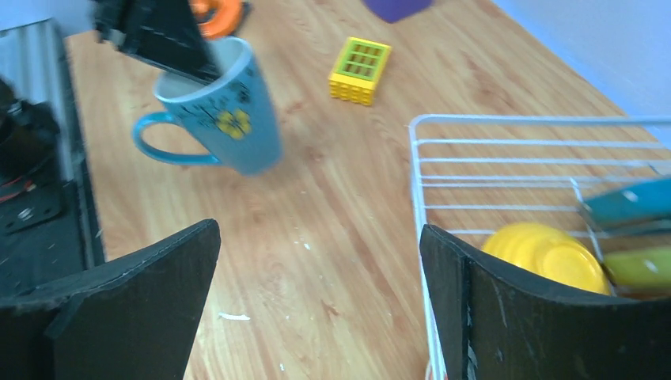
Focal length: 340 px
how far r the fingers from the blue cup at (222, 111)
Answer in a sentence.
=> From the end effector fingertips to the blue cup at (222, 111) it is 6.1 inches.
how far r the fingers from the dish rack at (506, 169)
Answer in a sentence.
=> From the end effector fingertips to the dish rack at (506, 169) it is 14.7 inches.
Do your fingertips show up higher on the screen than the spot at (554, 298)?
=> Yes.
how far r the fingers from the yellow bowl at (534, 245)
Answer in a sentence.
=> From the end effector fingertips to the yellow bowl at (534, 245) it is 10.2 inches.
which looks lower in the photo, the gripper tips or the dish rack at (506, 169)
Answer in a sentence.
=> In the photo, the gripper tips appear lower than the dish rack at (506, 169).
